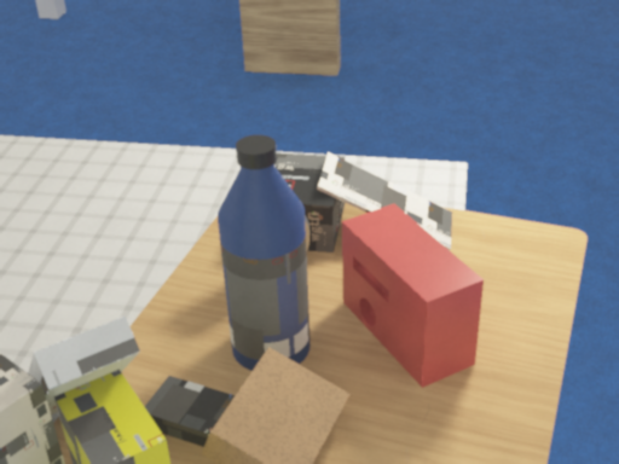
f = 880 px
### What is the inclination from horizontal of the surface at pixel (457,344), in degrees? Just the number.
90

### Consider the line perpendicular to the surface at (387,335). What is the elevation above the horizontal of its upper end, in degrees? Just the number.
0

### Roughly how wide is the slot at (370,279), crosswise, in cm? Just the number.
1.3

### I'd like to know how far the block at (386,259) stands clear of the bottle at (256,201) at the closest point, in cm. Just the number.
5.0

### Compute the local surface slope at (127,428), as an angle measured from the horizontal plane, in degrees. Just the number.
0

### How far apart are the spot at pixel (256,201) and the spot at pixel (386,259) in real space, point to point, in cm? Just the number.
12.6

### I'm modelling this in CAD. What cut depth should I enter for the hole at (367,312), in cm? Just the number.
0.7

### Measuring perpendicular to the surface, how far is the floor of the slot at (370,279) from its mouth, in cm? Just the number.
0.5

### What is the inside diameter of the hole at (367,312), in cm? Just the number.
2.7

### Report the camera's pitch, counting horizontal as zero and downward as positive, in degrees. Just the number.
35

